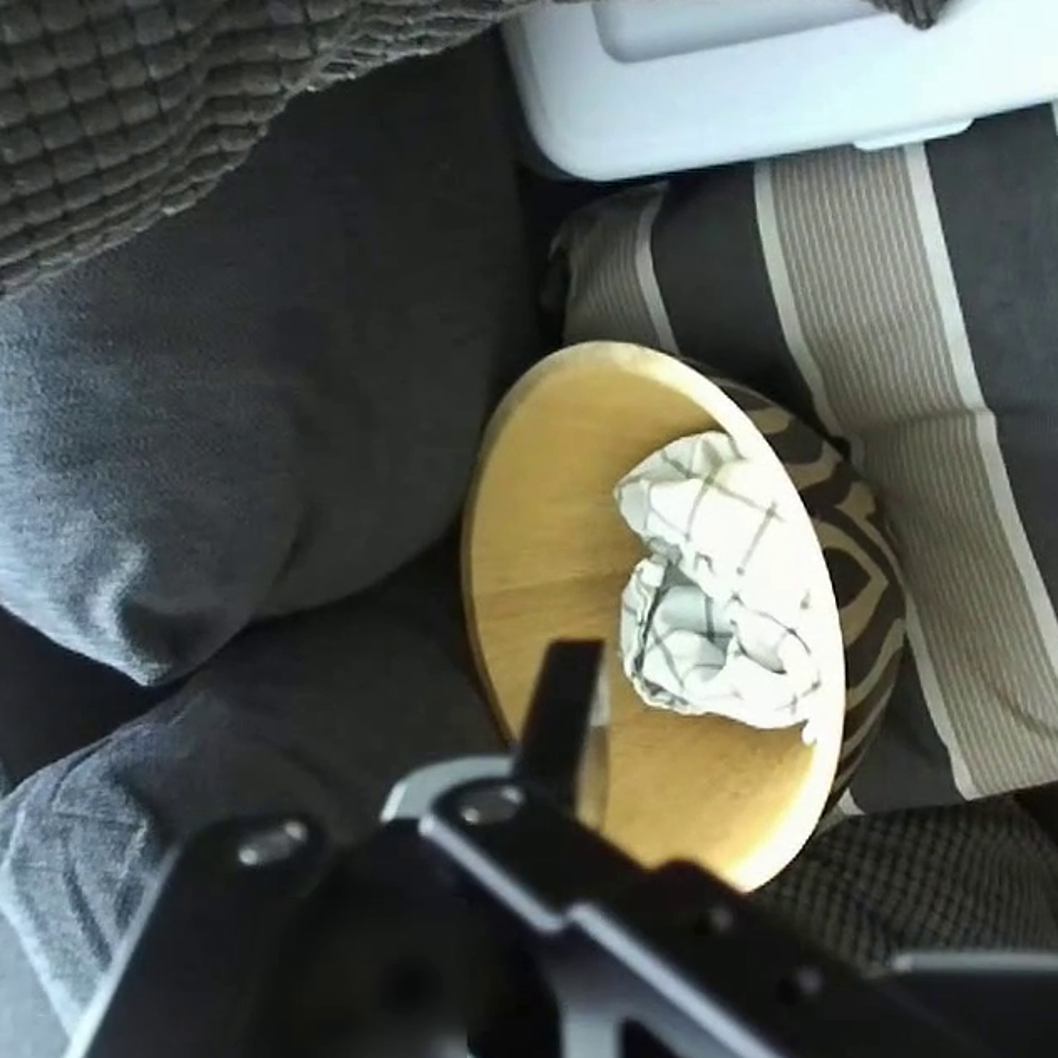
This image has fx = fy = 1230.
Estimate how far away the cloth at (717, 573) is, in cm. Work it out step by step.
Physical size ≈ 16.7 cm
Edges: (708, 432), (728, 718)
Size in pixels = sqrt((728 - 708)^2 + (718 - 432)^2) = 287 px
Distance from the camera = focal length * physical size / size in pixels = 1230 * 16.7 / 287 = 71.6 cm
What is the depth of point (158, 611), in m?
0.61
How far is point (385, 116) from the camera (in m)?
0.60
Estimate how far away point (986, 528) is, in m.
0.69
